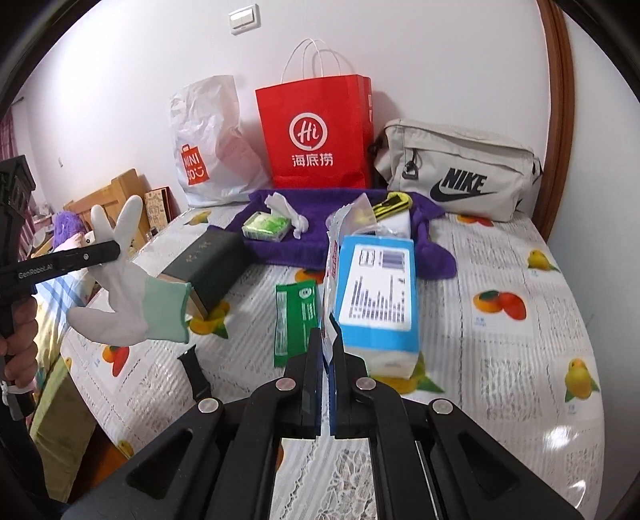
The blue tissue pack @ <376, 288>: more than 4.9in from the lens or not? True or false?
True.
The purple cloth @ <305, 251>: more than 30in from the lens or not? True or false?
False.
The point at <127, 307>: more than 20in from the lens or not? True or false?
False.
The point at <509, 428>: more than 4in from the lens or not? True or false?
True.
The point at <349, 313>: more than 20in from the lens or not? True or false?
False.
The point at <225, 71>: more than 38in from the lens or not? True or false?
False.
